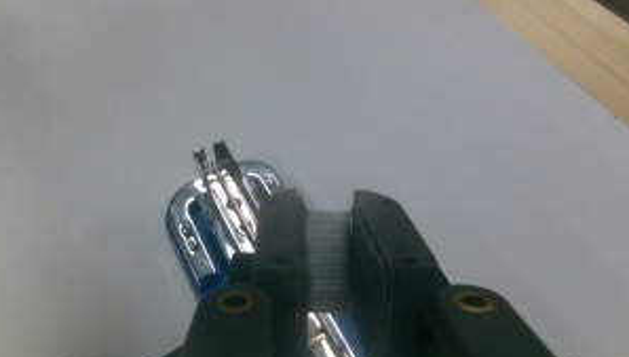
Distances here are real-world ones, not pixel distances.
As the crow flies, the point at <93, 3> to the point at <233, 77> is 12 centimetres.
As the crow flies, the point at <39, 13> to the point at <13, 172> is 13 centimetres.
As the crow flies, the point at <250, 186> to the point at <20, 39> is 20 centimetres.
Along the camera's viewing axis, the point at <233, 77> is 27 centimetres out.
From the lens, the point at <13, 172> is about 23 centimetres away.
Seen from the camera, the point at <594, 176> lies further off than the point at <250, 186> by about 3 centimetres.
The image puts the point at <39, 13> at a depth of 30 centimetres.
